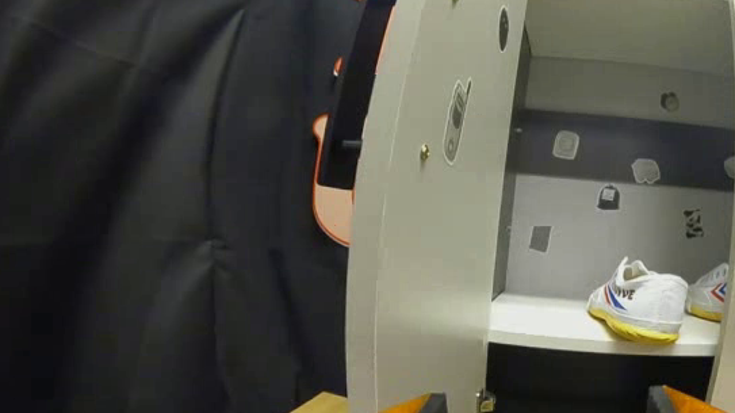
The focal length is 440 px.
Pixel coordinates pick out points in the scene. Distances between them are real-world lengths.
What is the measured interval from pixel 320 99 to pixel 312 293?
54.2 cm

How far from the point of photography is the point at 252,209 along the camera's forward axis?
1.058 m

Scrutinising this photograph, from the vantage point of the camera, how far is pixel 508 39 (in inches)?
13.89

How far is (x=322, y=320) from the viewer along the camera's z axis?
41.92 inches

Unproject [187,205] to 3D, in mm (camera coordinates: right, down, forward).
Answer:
(-438, -2, 971)

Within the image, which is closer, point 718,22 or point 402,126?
point 402,126

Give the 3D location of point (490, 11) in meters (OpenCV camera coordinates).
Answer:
(0.078, -0.162, 0.279)

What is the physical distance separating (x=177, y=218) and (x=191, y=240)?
64mm

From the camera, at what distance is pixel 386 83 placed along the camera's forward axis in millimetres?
176

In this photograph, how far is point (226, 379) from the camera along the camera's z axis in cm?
100.9

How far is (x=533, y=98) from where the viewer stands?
64.7 centimetres

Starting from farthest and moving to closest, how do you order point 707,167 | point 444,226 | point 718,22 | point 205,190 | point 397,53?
point 205,190, point 707,167, point 718,22, point 444,226, point 397,53

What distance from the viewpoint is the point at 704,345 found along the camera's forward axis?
1.007ft

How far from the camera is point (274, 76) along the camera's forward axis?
42.96 inches

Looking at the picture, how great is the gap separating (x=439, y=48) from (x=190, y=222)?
2.980ft

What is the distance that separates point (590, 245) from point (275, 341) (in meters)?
0.821

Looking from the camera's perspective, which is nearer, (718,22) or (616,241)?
(718,22)

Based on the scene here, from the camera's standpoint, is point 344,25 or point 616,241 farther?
point 344,25

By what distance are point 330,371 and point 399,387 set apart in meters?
0.957

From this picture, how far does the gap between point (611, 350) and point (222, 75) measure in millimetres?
1054

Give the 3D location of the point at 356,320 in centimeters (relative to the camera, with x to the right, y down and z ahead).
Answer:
(-0.7, 5.1, 17.2)

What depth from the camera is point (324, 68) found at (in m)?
1.102

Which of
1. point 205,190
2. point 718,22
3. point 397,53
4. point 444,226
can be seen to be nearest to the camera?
point 397,53
